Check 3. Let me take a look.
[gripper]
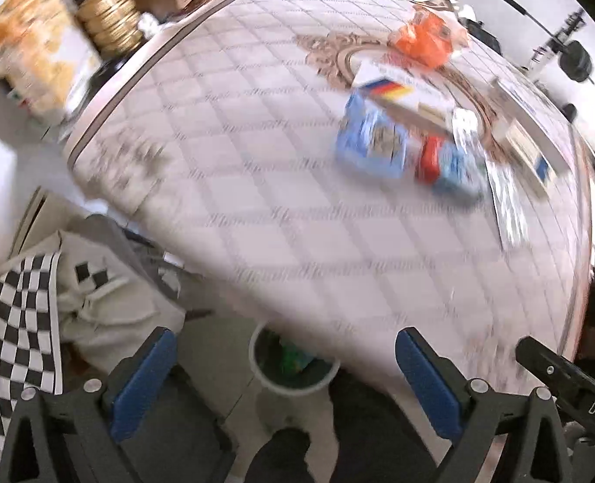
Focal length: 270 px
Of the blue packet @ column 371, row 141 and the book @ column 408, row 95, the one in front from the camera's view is the blue packet.
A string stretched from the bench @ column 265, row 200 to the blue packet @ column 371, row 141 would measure 121 millimetres.
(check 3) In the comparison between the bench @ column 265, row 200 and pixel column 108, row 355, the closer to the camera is the bench @ column 265, row 200.
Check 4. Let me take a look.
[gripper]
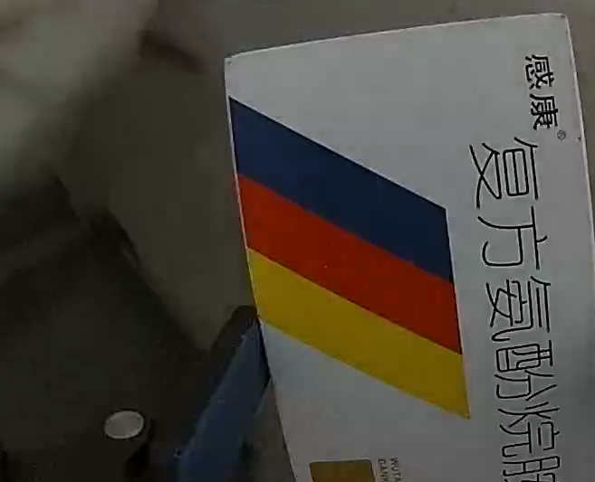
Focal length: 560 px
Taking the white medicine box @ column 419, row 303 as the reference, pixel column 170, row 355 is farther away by 614 millimetres.
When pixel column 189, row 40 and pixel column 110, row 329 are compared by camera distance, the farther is pixel column 189, row 40.
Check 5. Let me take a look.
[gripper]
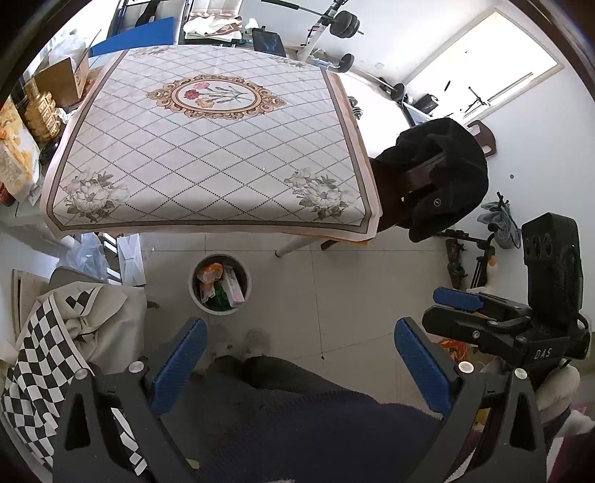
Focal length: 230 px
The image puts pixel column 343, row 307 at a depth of 1302 millimetres.
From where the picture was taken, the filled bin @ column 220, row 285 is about 875 millimetres away.
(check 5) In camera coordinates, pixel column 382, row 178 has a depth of 1133 millimetres.
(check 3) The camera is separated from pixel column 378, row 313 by 240 millimetres.
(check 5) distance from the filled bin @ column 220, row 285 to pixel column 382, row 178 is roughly 964 millimetres
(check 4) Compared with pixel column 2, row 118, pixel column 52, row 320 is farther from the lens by 194 millimetres.
